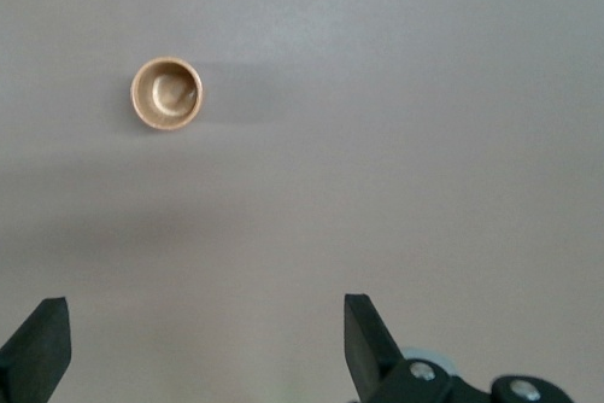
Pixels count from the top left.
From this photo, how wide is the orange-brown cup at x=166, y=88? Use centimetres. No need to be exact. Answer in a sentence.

The real width of the orange-brown cup at x=166, y=88 is roughly 9 centimeters.

